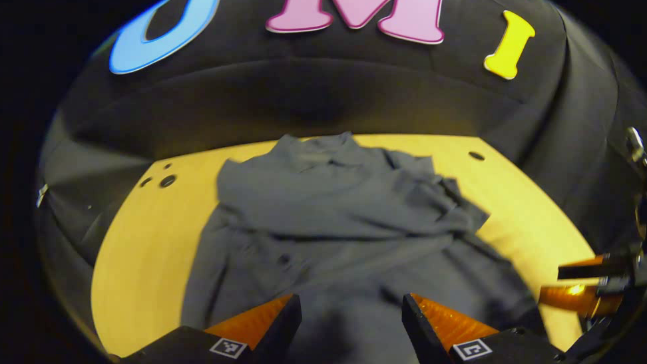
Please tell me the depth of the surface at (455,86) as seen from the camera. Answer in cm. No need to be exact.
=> The surface at (455,86) sits about 39 centimeters away.
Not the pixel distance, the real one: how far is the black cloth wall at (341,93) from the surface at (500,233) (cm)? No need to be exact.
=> My estimate is 44 centimeters.
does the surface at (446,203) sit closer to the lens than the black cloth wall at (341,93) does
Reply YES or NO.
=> YES
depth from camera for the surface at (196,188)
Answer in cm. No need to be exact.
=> Depth: 40 centimeters.
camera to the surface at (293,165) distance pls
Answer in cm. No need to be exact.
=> The depth is 44 centimeters.
